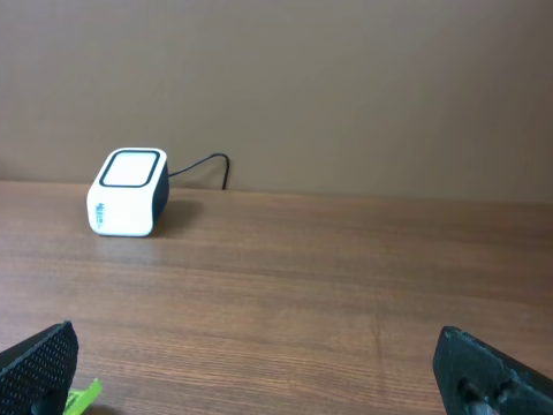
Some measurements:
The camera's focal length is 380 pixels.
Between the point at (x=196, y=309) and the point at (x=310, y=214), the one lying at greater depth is the point at (x=310, y=214).
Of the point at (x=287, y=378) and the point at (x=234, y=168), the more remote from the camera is the point at (x=234, y=168).
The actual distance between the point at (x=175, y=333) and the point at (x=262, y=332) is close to 0.080 m.
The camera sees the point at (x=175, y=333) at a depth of 0.339 m.
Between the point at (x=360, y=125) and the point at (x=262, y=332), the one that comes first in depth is the point at (x=262, y=332).
